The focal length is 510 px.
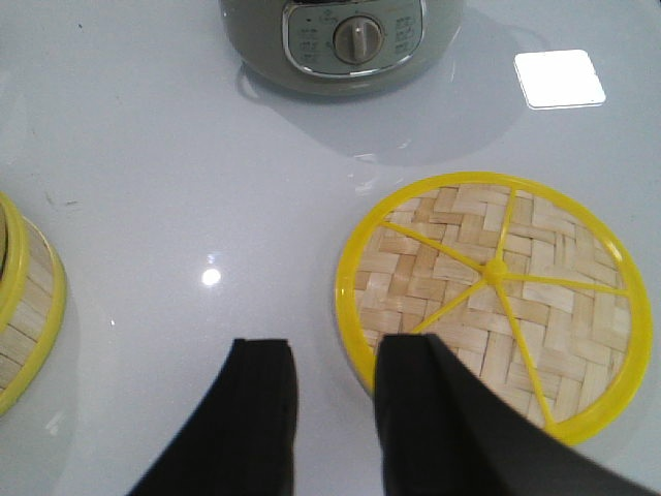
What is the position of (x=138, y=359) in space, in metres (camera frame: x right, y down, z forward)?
(-0.139, 0.091, 0.379)

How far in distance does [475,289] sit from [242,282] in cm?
18.0

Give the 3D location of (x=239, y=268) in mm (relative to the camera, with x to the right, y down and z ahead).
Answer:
(-72, 26, 416)

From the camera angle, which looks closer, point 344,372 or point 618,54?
point 344,372

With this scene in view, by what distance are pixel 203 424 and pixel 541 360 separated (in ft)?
0.989

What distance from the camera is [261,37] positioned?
1.493ft

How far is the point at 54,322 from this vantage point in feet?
1.265

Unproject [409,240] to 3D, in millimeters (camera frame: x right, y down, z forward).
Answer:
(63, 3, 386)

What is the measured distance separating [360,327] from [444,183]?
14.6 cm

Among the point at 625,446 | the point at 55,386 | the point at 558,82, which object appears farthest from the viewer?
the point at 558,82

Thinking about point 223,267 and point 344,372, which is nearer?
point 344,372

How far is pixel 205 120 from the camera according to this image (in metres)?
0.509

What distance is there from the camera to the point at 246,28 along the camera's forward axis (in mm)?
462

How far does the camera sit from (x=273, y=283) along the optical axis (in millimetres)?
406

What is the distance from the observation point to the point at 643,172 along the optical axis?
1.461 feet

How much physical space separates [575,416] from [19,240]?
0.392 m

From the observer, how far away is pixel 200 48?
571 mm

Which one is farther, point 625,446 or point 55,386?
point 55,386

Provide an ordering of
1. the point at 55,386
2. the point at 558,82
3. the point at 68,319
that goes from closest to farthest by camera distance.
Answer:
the point at 55,386 < the point at 68,319 < the point at 558,82

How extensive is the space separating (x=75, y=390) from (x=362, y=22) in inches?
13.95

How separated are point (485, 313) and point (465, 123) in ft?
0.714

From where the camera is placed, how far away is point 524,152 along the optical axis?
465 mm

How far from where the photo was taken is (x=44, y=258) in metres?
0.394
